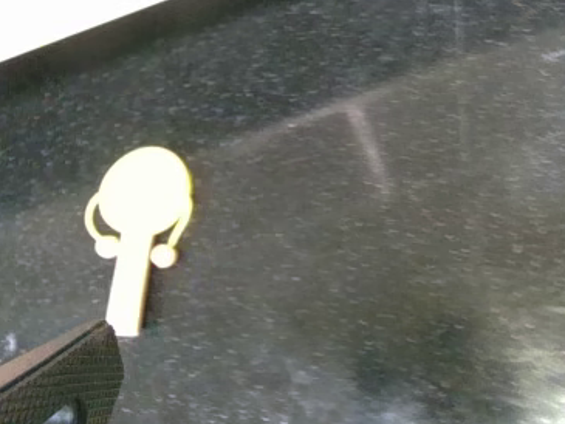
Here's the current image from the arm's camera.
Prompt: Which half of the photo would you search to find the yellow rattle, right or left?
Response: left

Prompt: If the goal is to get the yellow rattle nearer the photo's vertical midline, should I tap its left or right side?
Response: left

